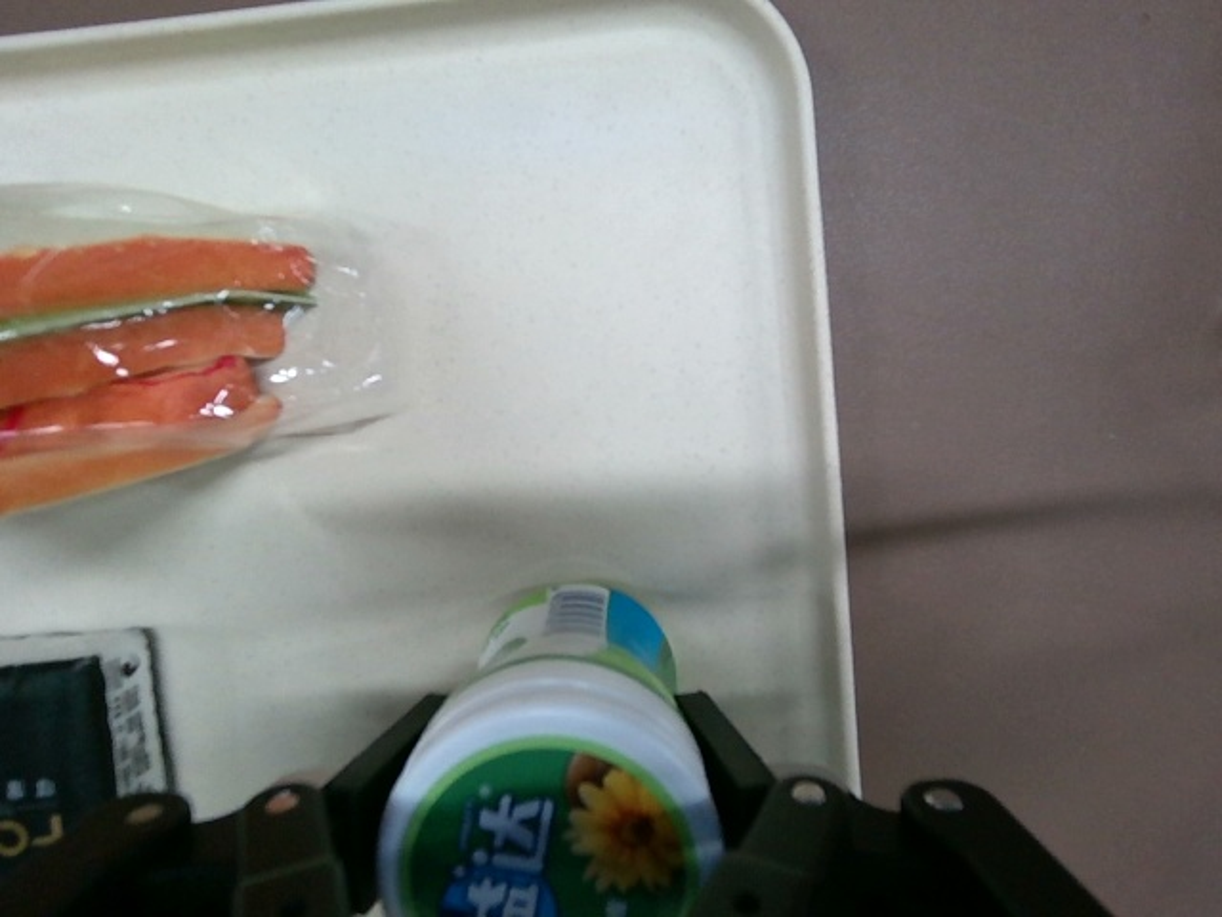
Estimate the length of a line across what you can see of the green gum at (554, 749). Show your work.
True span ≈ 4.5 cm
Edges: (415, 749), (697, 749)
Span in the image = 697 - 415 = 282 px
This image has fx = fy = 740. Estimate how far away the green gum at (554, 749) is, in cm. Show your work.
Distance from the camera = focal length × true span / span in the image = 740 × 4.5 / 282 = 11.8 cm
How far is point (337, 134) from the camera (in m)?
0.183
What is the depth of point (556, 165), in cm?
18.3
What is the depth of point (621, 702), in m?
0.118
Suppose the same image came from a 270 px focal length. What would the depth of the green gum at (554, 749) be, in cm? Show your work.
Distance from the camera = focal length × true span / span in the image = 270 × 4.5 / 282 = 4.3 cm
